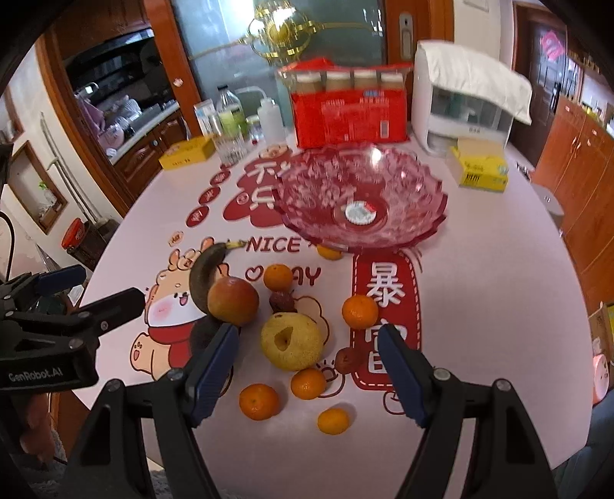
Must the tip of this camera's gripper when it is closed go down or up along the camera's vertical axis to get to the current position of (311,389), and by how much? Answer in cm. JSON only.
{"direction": "down", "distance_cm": 9.5}

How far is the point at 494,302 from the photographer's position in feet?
0.879

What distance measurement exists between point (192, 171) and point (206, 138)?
0.124 meters

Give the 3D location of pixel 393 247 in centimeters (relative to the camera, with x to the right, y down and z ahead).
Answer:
(10.2, -2.0, 26.6)

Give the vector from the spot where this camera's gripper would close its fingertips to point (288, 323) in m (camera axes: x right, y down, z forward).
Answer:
(-0.022, 0.026, 0.115)

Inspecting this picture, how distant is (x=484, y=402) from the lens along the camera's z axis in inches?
2.37

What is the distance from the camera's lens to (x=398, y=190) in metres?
0.388

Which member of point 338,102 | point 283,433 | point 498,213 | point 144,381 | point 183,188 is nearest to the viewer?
point 283,433

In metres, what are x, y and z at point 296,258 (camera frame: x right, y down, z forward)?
(-0.017, -0.009, 0.357)

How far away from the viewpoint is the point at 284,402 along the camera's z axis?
24.4cm

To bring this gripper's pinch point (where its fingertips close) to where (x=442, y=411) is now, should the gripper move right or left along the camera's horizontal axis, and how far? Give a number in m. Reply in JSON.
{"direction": "right", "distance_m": 0.044}

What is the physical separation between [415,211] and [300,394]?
12.27 inches

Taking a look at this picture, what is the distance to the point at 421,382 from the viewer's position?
0.073m

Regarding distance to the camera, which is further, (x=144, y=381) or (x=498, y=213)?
(x=498, y=213)

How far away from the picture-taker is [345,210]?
0.396 meters

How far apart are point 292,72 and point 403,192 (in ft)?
1.169

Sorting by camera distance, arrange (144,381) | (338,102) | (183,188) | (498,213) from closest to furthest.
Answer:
(144,381) < (498,213) < (338,102) < (183,188)

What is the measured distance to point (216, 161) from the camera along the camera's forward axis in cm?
57.7

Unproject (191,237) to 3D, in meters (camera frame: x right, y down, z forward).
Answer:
(-0.228, -0.053, 0.418)

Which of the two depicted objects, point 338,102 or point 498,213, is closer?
point 498,213

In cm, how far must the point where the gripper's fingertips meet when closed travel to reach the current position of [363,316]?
14.7

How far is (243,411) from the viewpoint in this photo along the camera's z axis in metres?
0.219

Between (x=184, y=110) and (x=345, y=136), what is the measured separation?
563 mm

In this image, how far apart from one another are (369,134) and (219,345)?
56.2cm

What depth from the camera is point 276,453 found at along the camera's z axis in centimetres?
20.7

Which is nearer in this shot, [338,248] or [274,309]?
[338,248]

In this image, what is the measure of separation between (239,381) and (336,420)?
131 mm
